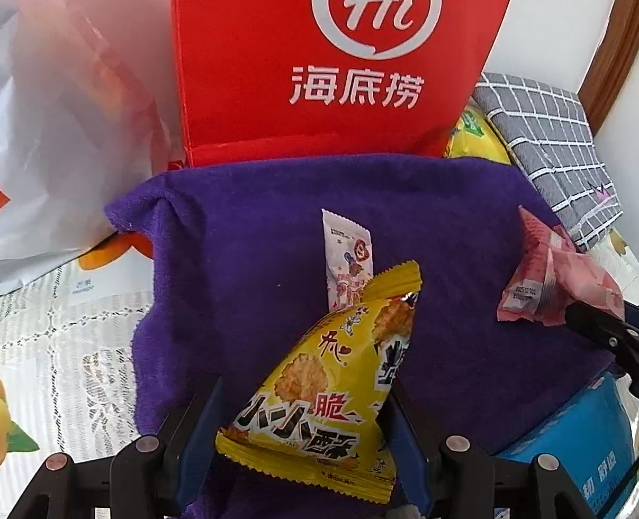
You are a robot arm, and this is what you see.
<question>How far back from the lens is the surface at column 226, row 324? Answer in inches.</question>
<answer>Close to 6.7 inches.</answer>
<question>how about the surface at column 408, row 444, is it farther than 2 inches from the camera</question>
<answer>Yes.</answer>
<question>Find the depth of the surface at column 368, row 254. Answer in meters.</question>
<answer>Somewhere near 0.185 meters.</answer>
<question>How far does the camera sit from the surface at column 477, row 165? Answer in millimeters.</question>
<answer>Somewhere near 271 millimeters.</answer>
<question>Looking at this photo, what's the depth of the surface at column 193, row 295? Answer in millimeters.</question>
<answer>Close to 162 millimeters.</answer>
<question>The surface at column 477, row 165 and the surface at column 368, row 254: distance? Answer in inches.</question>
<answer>approx 6.7 inches</answer>
